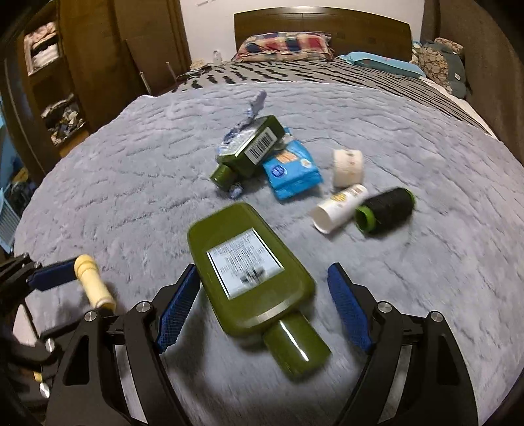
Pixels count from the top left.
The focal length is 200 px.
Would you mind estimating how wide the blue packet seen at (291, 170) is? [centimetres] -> Around 4.2 cm across.
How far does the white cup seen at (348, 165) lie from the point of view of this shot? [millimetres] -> Somewhere near 148 mm.
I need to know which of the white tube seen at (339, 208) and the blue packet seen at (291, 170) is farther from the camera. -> I'd go with the blue packet.
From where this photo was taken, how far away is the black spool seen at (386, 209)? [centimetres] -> Looks like 12.3 cm.
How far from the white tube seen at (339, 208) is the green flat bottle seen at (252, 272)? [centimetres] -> Estimated: 7.7 cm.
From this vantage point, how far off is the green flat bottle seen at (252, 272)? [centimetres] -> I'd say 9.4 cm.
